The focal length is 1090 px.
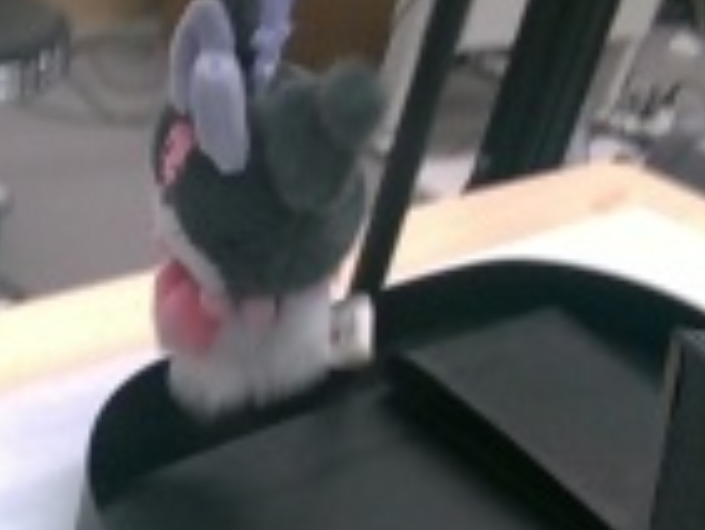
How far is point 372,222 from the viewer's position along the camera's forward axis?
38.8 centimetres

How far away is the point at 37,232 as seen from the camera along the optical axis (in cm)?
178.8

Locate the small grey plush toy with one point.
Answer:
(252,237)

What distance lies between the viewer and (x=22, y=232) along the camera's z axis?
1777 millimetres

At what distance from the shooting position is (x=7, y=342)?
1.330 feet

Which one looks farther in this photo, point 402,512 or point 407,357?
point 407,357

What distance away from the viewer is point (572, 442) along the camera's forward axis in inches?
16.43

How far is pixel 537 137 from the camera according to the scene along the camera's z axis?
1.462m

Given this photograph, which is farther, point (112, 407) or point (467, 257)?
point (467, 257)

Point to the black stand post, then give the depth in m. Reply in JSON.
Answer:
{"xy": [427, 42], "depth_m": 0.373}

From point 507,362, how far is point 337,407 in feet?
0.265

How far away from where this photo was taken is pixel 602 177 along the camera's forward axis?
0.735m

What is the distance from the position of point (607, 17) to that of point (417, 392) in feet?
3.661

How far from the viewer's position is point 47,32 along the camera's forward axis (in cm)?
107.1

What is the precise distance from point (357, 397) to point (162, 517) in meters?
0.108

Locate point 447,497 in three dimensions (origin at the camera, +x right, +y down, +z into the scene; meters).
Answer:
(0.031, 0.079, 0.374)

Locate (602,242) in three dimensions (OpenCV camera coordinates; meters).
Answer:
(0.133, -0.010, 0.637)

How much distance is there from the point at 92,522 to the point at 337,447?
0.410 feet

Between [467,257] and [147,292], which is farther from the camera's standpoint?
[467,257]
